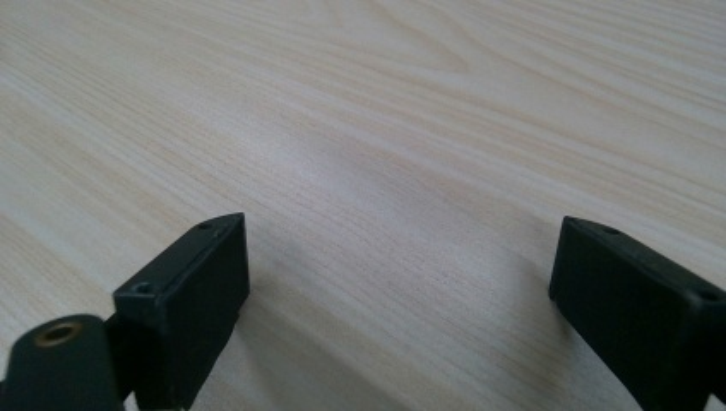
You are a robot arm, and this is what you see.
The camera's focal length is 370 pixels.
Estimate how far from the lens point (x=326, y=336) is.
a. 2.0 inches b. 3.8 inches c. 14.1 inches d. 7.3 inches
b
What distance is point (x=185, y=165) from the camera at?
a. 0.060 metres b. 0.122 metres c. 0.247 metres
b
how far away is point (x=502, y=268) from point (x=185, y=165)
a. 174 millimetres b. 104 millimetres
b
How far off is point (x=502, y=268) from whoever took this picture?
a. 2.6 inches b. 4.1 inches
b
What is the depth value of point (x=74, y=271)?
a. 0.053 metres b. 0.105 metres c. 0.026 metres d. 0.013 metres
b
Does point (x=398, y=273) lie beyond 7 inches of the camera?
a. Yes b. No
b
